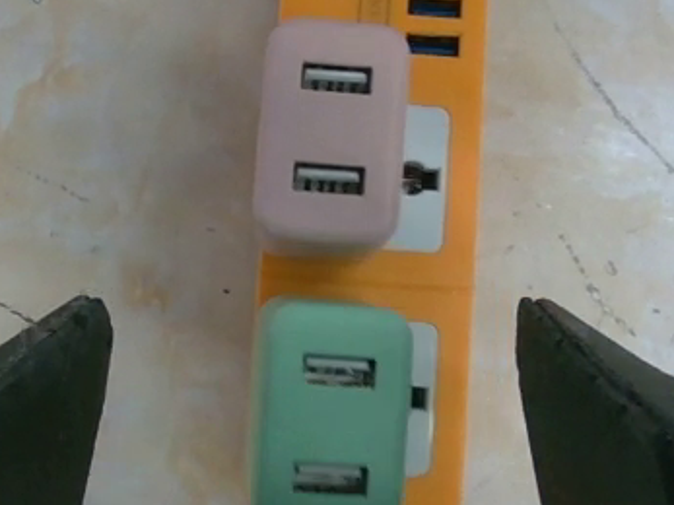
The distance between the camera and pixel [6, 371] comes out to 10.7 centimetres.
From the lens, pixel [585, 381] is about 11.4 centimetres away.
The straight-line distance between pixel [640, 298] and pixel [255, 278] is 10.1 centimetres.
As the crow flies, pixel [585, 381] to pixel [505, 280] is 10.9 centimetres.
Along the camera's viewing axis, pixel [255, 278] is 22.0 centimetres out.
